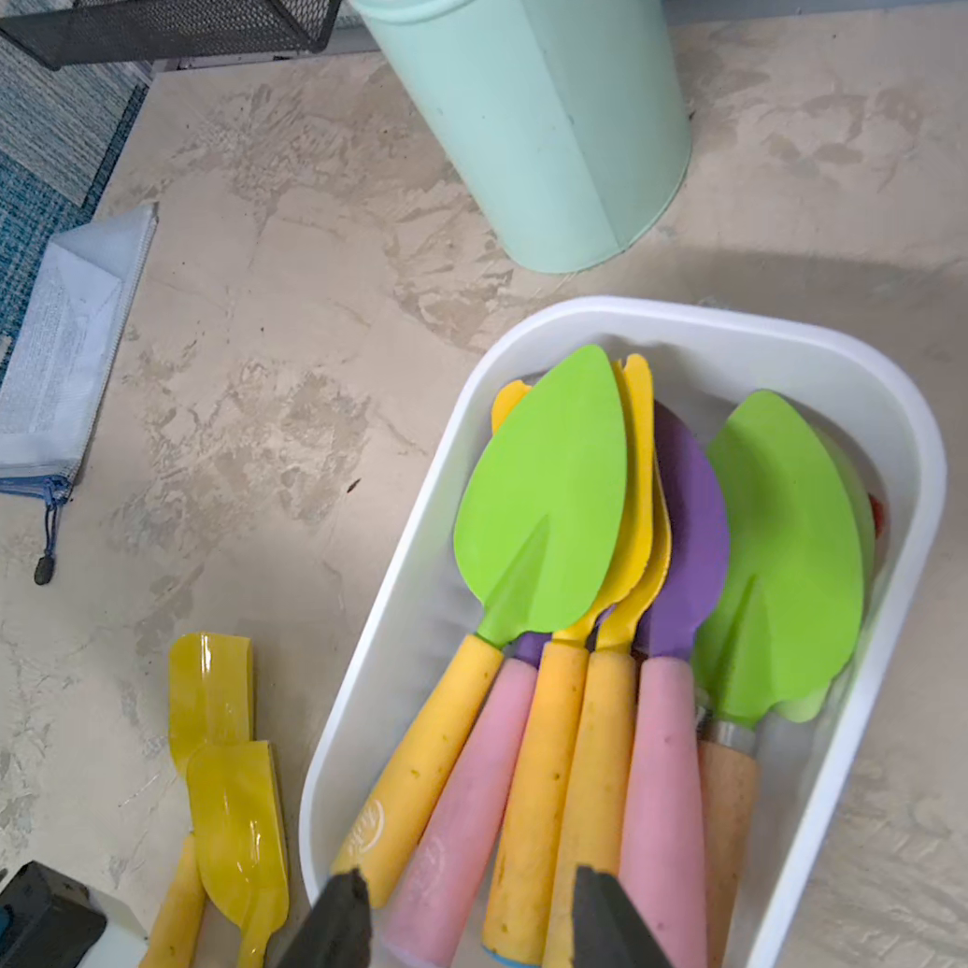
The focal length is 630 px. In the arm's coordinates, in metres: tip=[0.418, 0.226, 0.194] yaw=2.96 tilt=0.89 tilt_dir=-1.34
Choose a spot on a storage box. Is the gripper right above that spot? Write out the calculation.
Storage box: pixel (918, 485)
Where the gripper would land: (628, 856)
Offset right in the image ≈ 0.088 m
Offset up in the image ≈ 0.093 m
Image right, in the arm's axes = (cos(yaw), sin(yaw)) = (cos(2.96), sin(2.96)) = (-0.984, 0.181)
Image up, in the arm's axes = (-sin(yaw), cos(yaw)) = (-0.181, -0.984)
Move = offset right × image right + offset up × image up = 0.088 × (-0.984, 0.181) + 0.093 × (-0.181, -0.984) = (-0.103, -0.076) m
Target = tip + move = (0.418, 0.226) + (-0.103, -0.076) = (0.315, 0.150) m
Length of the move = √((-0.103)² + (-0.076)²) = 0.128 m
Lined up (within 0.02 m)? 0.128 ≥ 0.02, so no
